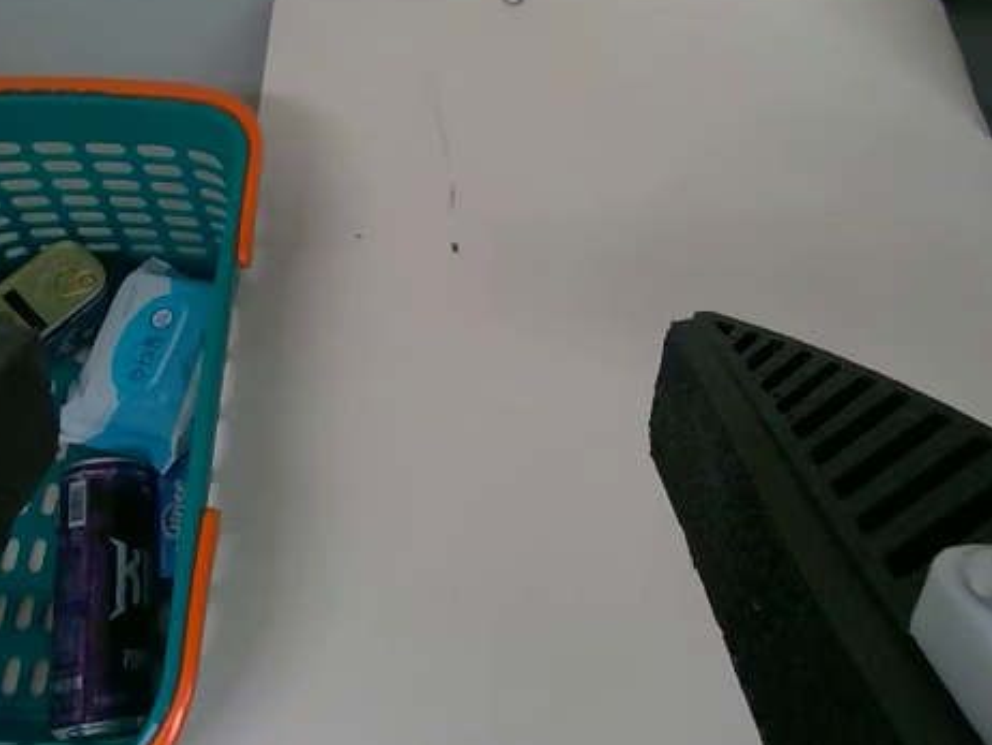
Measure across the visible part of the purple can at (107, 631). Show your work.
Physical size ≈ 15.5 cm
Edge pixels: (101, 735), (119, 457)
Size in pixels = sqrt((119 - 101)^2 + (735 - 457)^2) = 279 px
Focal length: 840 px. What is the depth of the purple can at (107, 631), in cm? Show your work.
Depth = focal length * physical size / size in pixels = 840 * 15.5 / 279 = 46.7 cm
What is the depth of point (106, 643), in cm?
47.2
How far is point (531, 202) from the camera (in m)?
0.516
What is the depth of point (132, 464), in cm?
53.1
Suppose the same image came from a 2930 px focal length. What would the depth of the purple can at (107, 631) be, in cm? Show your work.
Depth = focal length * physical size / size in pixels = 2930 * 15.5 / 279 = 162.8 cm
